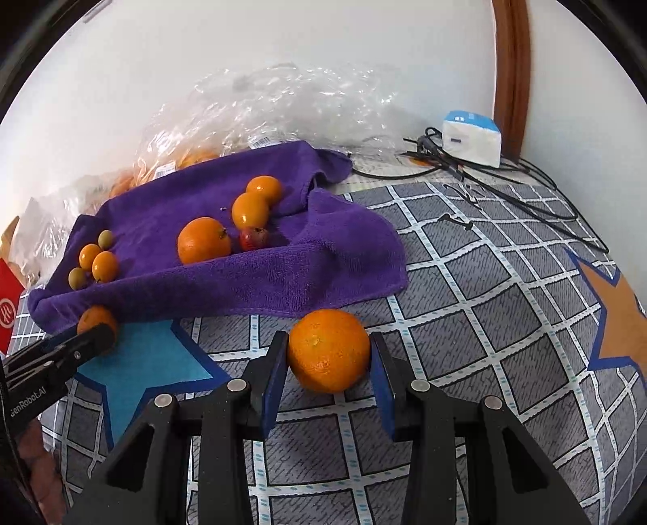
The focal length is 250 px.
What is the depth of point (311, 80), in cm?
27.7
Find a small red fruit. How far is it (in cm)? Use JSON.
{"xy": [252, 238], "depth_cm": 17.0}
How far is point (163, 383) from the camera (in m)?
0.120
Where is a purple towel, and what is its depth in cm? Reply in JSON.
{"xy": [333, 254], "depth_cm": 13.7}
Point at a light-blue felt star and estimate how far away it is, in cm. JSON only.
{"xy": [156, 358], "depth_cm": 13.2}
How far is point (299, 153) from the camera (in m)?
0.257
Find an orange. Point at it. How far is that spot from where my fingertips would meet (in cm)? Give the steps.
Where the fingertips would meet: pixel (330, 343), depth ≈ 12.9 cm
Orange: pixel (328, 347), depth ≈ 10.0 cm
Ahead = object depth - fingertip depth = 10.0 - 12.9 = -2.9 cm
Right of the fingertips ≈ -0.1 cm
Down from the fingertips ≈ -0.7 cm
Total distance = √(ahead² + right² + down²) = √((-2.9)² + (-0.1)² + (-0.7)²) = 3.0 cm
